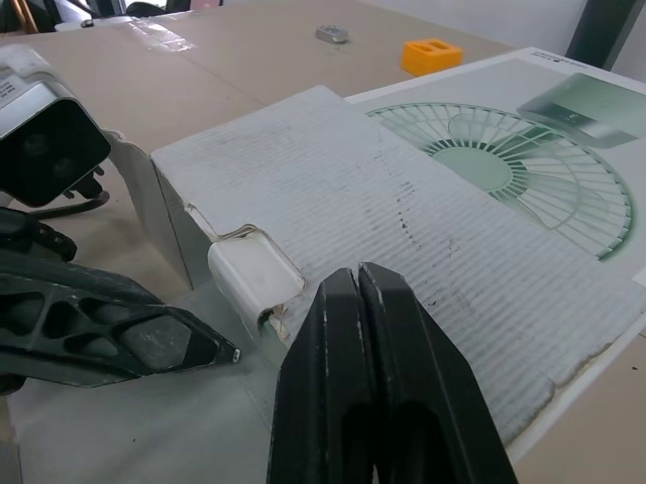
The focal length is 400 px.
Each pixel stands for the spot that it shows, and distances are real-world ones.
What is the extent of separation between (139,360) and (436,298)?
0.083 metres

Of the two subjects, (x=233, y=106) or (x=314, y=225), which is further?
(x=233, y=106)

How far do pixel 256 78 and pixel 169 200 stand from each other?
0.952ft

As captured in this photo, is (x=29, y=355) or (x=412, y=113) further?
(x=412, y=113)

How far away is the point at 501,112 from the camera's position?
183mm

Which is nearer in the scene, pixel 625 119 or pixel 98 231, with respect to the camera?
pixel 625 119

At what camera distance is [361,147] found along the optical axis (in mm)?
155

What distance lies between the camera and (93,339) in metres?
0.105

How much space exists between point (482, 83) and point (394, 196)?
119 mm

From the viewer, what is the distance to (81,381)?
0.106 metres

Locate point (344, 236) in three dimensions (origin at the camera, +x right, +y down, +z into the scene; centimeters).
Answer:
(0.6, -0.3, 11.9)

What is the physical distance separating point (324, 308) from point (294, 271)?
0.111ft

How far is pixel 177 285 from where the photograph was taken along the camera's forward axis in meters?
0.203

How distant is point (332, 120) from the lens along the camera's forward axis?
0.555 ft

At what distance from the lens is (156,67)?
1.395 feet

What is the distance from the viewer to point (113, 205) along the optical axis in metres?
0.250

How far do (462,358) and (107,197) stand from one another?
9.89 inches

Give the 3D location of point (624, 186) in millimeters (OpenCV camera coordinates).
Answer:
(111, -22, 143)

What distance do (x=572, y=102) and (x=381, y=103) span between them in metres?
0.096

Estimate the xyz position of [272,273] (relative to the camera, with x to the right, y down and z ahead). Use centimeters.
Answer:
(-1.4, 0.7, 10.8)

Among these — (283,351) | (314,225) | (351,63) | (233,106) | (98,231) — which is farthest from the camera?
(351,63)

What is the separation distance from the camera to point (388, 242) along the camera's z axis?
0.118 m

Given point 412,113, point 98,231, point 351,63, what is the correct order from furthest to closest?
point 351,63
point 98,231
point 412,113
